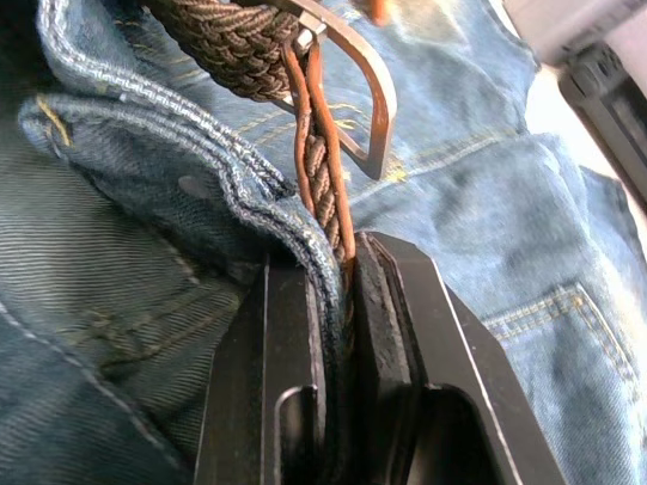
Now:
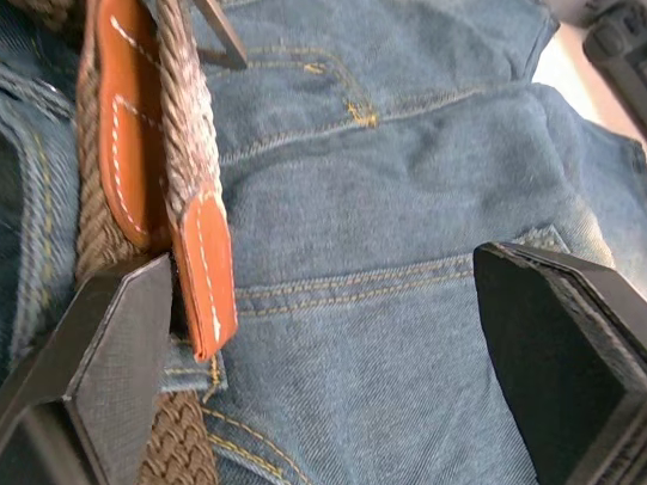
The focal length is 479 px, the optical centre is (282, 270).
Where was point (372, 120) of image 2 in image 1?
[401, 176]
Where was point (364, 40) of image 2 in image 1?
hidden
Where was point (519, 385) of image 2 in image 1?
on the gripper
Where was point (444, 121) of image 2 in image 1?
[465, 177]
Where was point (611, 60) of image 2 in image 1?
[587, 100]
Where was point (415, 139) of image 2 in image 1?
[438, 197]
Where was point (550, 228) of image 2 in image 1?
[577, 287]
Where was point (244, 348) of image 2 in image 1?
hidden
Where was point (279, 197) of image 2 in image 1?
hidden
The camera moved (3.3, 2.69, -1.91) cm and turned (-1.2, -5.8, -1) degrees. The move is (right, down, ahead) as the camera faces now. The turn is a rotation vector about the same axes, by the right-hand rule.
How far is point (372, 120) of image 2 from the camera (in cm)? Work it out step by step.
Same point in image 1: (401, 176)
Lens distortion: small
Corrected for the turn = (401, 176) rotated by (1.2, 5.8, 1) degrees = (456, 165)
Parallax in x = 456 - 372 = 84 px
Pixels from centre = 456 - 282 = 174 px
Depth = (focal length · move right - pixels from centre · move ahead) / parallax = (479 · 3.3 - 174 · (-1.91)) / 84 = (1580.7 - (-332.34)) / 84 = 1913.04 / 84 = 22.8 cm
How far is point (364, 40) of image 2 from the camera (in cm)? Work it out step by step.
Same point in image 1: hidden, so can't triangulate
Estimated depth ≈ 25.6 cm
